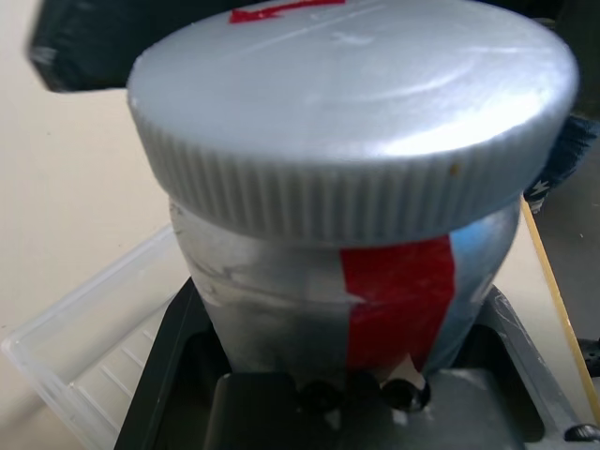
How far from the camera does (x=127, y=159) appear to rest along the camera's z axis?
321 millimetres

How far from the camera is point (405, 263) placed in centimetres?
5.4

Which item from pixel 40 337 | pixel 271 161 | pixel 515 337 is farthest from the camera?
pixel 40 337

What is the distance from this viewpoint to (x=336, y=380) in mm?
66

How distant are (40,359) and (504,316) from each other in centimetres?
21.1

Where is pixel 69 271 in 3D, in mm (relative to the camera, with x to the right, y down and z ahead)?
(-145, 28, 232)

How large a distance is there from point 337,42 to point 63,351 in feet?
0.683

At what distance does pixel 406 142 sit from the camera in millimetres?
44

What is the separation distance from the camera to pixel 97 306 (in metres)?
0.213

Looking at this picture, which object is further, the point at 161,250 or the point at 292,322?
the point at 161,250

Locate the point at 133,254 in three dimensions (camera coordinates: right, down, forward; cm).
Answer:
(-11.0, 1.8, 24.6)

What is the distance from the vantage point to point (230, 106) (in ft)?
0.161

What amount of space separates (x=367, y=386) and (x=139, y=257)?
21.8cm

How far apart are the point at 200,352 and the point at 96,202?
24.2cm

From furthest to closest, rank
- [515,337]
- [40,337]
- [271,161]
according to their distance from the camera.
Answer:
[40,337] → [515,337] → [271,161]

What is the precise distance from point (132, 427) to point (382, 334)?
4.8 centimetres

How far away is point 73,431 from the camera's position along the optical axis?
0.551 ft

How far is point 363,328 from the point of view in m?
0.058

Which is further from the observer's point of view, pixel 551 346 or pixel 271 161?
pixel 551 346

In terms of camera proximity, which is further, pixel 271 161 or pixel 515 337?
pixel 515 337

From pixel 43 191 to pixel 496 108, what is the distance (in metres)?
0.320

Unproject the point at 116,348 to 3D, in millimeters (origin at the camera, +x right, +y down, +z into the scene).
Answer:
(-98, 65, 198)

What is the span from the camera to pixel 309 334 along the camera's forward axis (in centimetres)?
6.0
